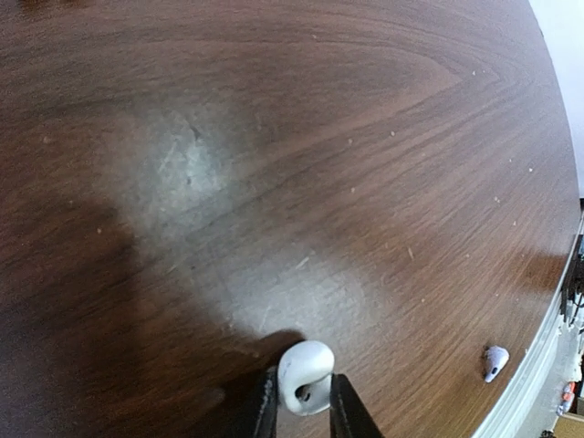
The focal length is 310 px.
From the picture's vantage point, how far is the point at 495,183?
0.18 meters

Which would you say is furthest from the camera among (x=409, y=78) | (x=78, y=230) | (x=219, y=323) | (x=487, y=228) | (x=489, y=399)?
(x=489, y=399)

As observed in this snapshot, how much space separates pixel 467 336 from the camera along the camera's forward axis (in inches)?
6.46

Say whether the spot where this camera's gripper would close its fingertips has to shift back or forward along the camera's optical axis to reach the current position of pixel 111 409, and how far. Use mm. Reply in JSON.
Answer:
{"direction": "back", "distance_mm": 25}

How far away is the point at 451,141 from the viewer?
0.15 meters

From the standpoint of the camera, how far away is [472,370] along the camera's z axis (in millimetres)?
172

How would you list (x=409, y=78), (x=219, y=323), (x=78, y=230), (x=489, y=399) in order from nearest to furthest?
(x=78, y=230), (x=219, y=323), (x=409, y=78), (x=489, y=399)

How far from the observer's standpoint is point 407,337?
13.2 cm

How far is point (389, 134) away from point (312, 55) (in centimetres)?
4.7

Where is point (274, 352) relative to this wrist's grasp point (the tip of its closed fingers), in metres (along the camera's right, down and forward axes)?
(-0.010, -0.012, 0.003)

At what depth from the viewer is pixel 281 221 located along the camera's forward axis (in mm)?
98

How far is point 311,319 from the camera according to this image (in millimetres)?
104

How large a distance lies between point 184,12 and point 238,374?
11.9 centimetres

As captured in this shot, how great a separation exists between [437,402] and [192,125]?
0.19 metres

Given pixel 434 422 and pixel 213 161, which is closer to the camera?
pixel 213 161

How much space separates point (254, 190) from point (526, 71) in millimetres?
368

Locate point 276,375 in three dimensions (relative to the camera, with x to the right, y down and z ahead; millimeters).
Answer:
(-8, 48, 93)

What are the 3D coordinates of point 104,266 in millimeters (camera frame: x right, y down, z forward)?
(-52, 10, 70)

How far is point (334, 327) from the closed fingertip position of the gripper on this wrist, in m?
0.03

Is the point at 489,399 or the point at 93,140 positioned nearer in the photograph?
the point at 93,140

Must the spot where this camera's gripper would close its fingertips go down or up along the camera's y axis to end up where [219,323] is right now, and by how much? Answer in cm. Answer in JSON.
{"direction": "up", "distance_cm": 2.5}

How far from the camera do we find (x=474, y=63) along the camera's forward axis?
0.583 feet

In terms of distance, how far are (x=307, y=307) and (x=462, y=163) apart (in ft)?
0.41

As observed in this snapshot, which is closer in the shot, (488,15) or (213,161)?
(213,161)

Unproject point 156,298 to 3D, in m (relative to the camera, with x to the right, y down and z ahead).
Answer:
(-0.040, 0.020, 0.078)

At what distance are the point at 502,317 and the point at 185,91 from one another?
24.6cm

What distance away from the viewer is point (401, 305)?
0.422ft
